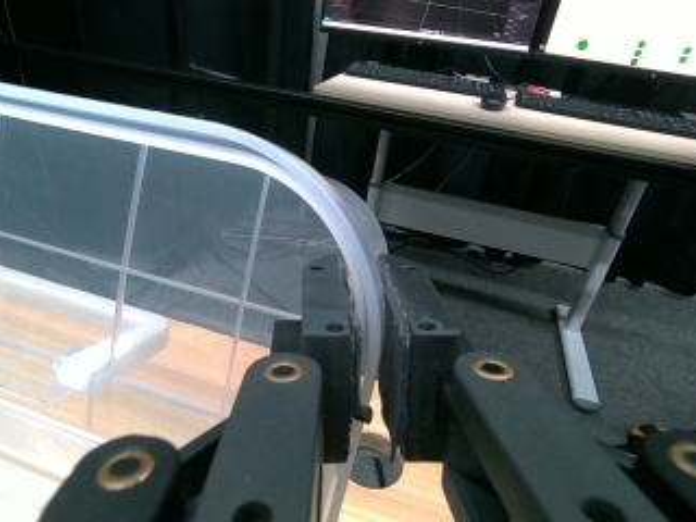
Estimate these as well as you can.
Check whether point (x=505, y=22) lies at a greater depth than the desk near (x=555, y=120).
yes
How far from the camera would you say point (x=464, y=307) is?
175 centimetres
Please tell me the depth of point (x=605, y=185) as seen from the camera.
182 centimetres
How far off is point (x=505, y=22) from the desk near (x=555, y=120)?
40 centimetres
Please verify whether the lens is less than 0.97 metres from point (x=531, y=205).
no
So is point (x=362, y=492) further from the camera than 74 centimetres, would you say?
no
